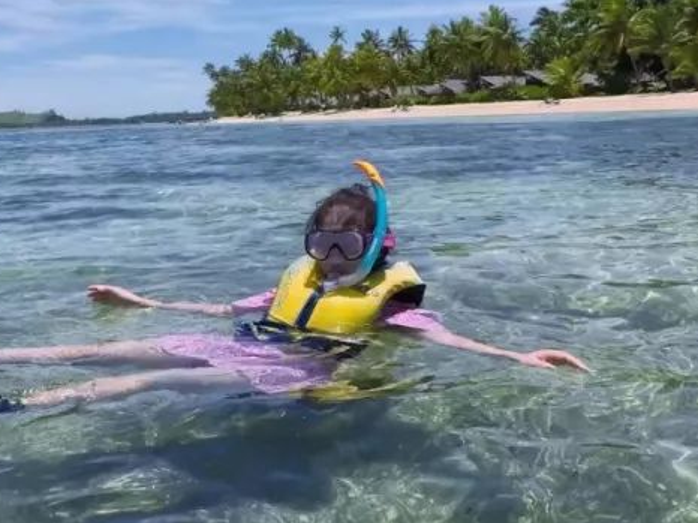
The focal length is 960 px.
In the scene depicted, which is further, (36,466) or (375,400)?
(375,400)

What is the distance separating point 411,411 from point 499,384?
2.37 ft

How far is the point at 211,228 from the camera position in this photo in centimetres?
1447

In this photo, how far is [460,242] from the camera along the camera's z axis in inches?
477

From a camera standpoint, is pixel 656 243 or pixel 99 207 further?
pixel 99 207

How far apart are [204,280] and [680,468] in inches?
244

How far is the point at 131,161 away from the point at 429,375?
3600cm

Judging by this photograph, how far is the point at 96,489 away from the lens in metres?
4.38

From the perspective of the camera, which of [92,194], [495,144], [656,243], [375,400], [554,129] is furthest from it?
[554,129]

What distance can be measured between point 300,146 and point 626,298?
41106 millimetres

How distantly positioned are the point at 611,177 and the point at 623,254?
1052 cm

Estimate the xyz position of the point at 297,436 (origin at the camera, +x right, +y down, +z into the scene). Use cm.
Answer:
(-28, 90, 499)

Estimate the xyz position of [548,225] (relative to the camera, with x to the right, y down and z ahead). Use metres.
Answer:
(2.71, -0.51, 13.31)

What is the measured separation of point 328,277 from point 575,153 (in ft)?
80.4

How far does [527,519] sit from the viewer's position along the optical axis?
160 inches

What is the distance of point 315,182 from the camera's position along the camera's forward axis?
23.9 meters

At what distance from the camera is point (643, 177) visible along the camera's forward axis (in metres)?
20.2

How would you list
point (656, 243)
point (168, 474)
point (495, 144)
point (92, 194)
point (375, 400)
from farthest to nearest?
point (495, 144) > point (92, 194) > point (656, 243) > point (375, 400) > point (168, 474)

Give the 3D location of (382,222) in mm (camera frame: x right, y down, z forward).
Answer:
(207, -257, 6183)

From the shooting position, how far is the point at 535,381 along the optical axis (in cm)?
588

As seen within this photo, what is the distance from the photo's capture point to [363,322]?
20.4 feet

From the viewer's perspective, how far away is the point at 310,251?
20.6 feet
